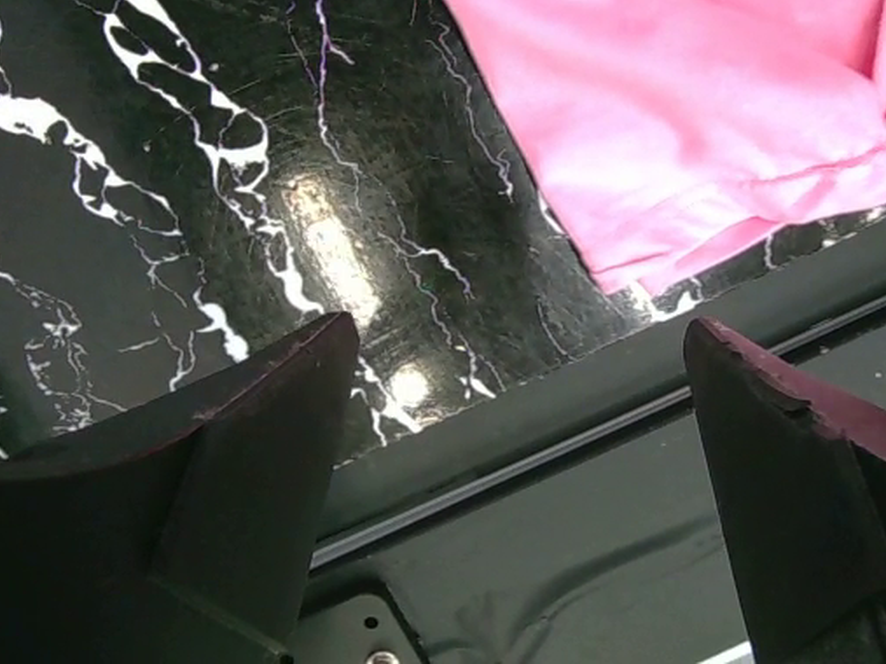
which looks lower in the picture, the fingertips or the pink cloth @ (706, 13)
The fingertips are lower in the picture.
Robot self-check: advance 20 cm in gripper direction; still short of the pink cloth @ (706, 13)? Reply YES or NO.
NO
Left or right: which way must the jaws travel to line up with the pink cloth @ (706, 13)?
Right, I think.
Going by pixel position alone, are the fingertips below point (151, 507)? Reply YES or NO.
NO.
